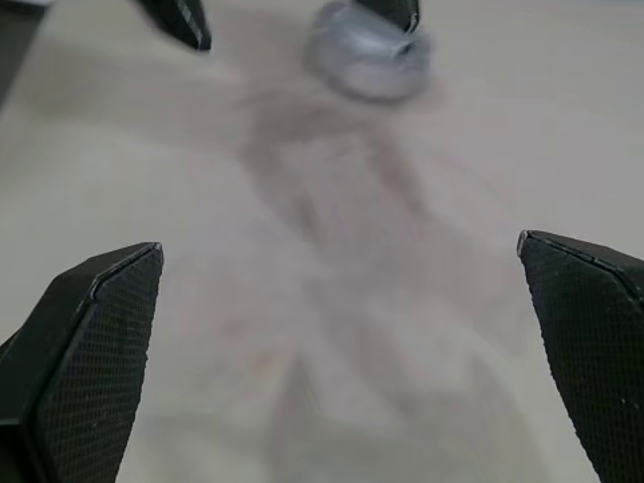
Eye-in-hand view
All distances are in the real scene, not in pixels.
The distance of the spot at pixel <346, 281> from the spot at pixel <335, 323> is about 2.6 cm.
Measured from the camera, the spot at pixel <81, 281> is 7.5 cm away.
The spot at pixel <307, 452> has a depth from the camera of 20.2 cm.
Looking through the camera, the spot at pixel <284, 442> is about 20.3 cm away.
